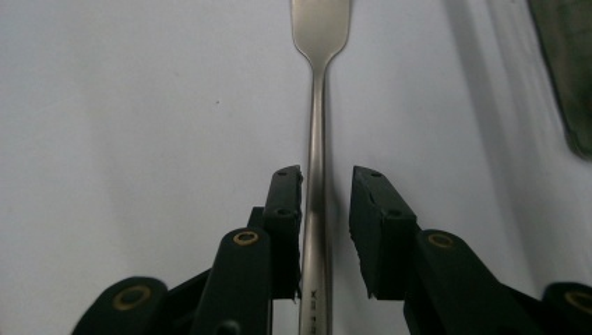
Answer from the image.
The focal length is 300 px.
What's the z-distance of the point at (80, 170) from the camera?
13.3 cm
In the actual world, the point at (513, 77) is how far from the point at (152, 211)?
15.7 cm
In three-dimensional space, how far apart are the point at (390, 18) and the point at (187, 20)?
8.4 cm
